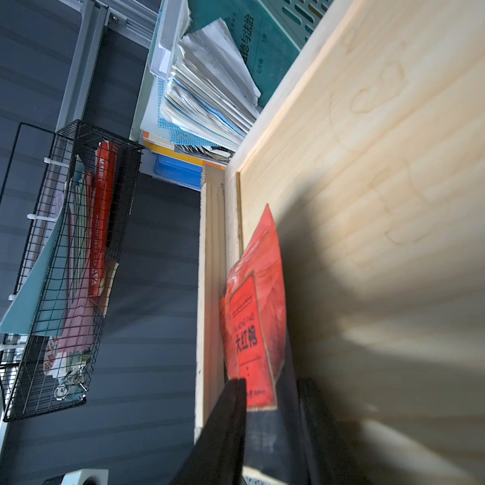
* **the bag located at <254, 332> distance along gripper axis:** 1.9 centimetres
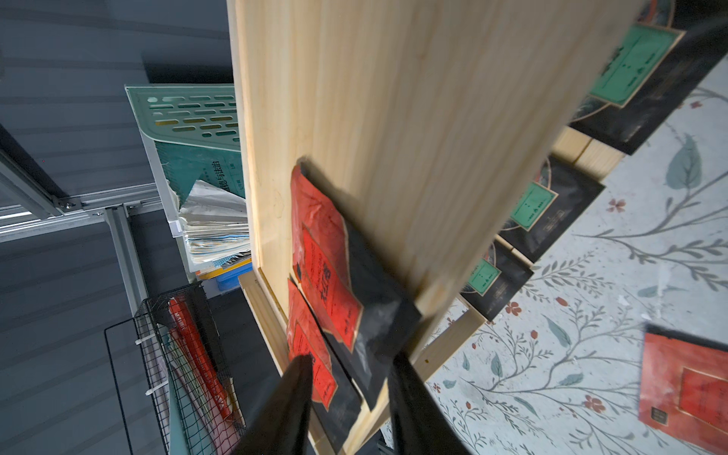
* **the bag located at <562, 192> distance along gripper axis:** 12.3 centimetres
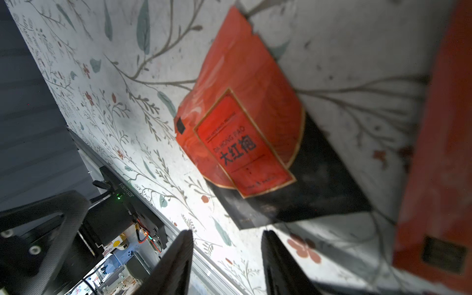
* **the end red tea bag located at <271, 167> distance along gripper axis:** 0.7 centimetres
